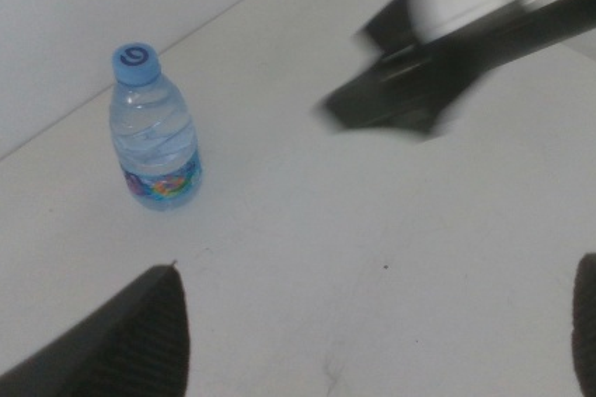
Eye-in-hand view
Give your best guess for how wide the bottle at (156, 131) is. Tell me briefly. A gripper closing on the bottle at (156, 131) needs an opening of about 5.9 centimeters.
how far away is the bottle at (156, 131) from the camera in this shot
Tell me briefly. The bottle at (156, 131) sits 48.9 centimeters from the camera.
